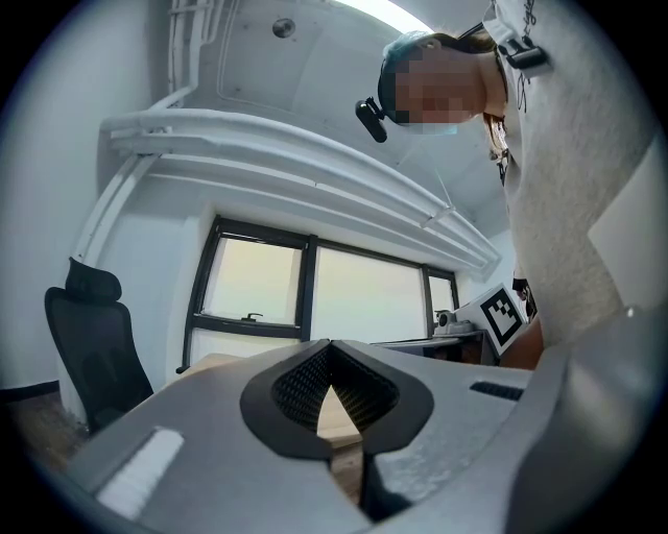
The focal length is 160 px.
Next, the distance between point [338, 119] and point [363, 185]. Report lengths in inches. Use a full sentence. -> The vector from point [338, 119] to point [363, 185] has a length of 50.6 in.
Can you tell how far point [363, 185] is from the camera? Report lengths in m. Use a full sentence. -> From the lens, point [363, 185] is about 1.149 m away.
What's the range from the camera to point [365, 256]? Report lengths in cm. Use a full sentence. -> The depth of point [365, 256] is 175.8 cm.
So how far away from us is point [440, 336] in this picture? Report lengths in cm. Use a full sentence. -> From the viewpoint of this photo, point [440, 336] is 17.9 cm away.
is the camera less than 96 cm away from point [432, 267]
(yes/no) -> No
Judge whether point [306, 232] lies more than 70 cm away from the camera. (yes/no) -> Yes
